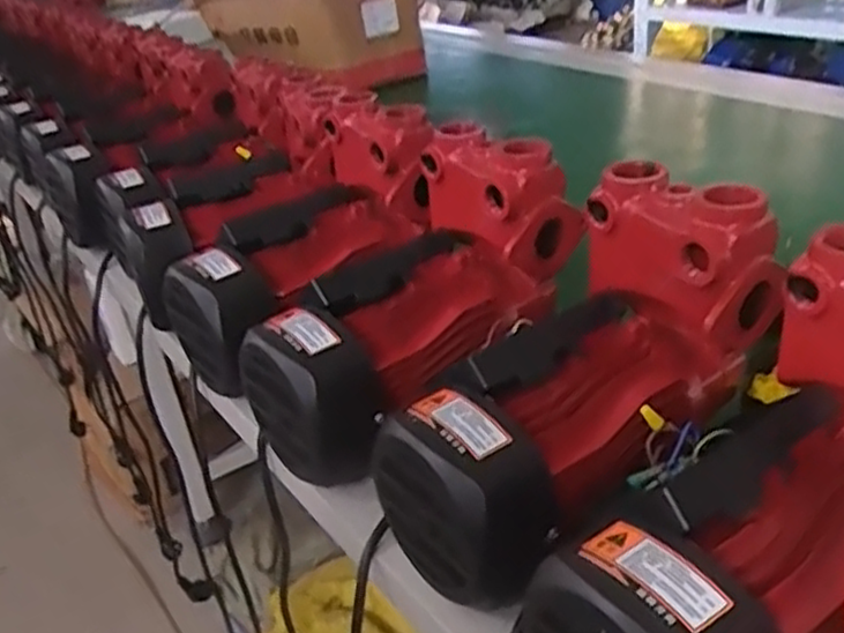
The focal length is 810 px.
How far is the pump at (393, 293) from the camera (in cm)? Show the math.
Edges: (555, 160), (274, 450)
True span ~ 30.6 cm
Span in pixels = sqrt((555 - 274)**2 + (450 - 160)**2) = 404 px
Distance = focal length * true span / span in pixels = 810 * 30.6 / 404 = 61.4 cm
